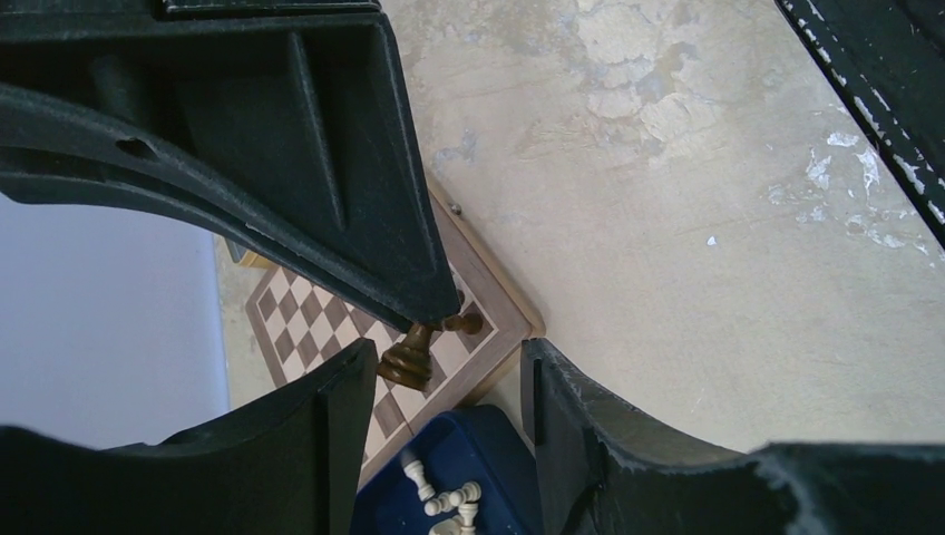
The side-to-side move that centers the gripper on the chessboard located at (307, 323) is 0.176 m to the left.
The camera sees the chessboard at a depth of 0.509 m.
